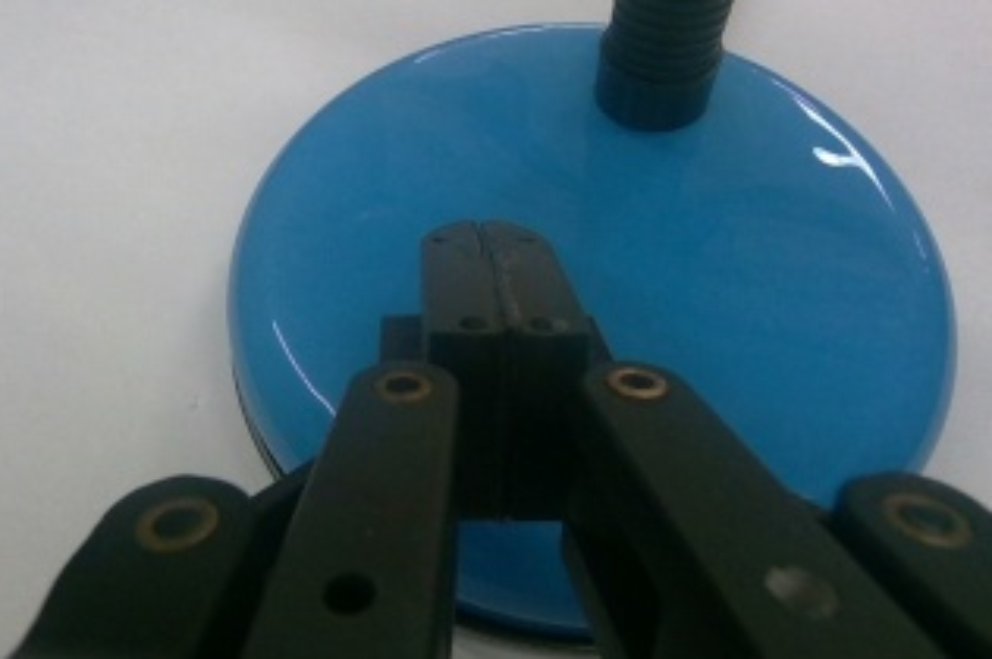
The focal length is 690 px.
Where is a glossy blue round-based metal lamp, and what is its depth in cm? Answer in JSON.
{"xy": [720, 205], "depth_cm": 13.1}
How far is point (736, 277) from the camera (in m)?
0.12
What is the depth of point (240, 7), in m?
0.22
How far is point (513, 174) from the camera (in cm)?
13.8
